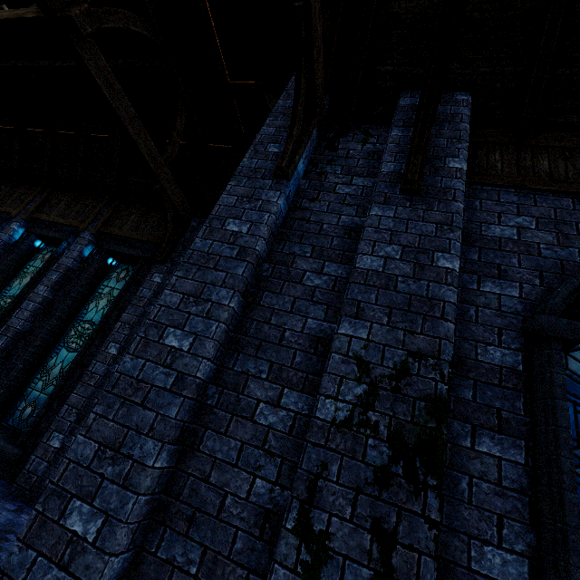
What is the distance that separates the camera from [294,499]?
208cm

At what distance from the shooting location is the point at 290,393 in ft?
8.93

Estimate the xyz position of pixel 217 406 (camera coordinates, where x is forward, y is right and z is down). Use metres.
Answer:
(2.76, -0.68, 1.11)

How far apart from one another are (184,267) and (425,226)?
106 inches

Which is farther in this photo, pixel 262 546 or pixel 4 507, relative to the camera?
pixel 4 507

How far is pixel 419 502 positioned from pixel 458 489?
47 centimetres

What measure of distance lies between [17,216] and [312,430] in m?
12.2

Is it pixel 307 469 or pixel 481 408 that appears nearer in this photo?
pixel 307 469

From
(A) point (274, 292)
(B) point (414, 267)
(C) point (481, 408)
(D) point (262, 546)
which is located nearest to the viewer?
(D) point (262, 546)

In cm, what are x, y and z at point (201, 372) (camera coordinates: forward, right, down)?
(268, -82, 76)

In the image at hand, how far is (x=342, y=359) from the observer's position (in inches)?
99.5

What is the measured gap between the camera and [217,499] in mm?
2385

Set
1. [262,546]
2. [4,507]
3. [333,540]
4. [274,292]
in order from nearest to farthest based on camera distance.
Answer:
[333,540], [262,546], [274,292], [4,507]

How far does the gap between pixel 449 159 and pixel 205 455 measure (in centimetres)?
421

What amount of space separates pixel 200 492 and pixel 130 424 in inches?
32.5

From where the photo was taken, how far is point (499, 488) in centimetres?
217

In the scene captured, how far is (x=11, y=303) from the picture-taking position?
7.88m

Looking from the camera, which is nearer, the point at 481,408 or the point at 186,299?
the point at 481,408

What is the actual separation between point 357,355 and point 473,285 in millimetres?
1530

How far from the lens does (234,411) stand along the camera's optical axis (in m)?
2.71

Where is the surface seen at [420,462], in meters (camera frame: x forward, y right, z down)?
(2.08, 0.93, 1.24)

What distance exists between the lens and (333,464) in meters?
2.15

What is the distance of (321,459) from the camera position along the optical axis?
2.18 meters
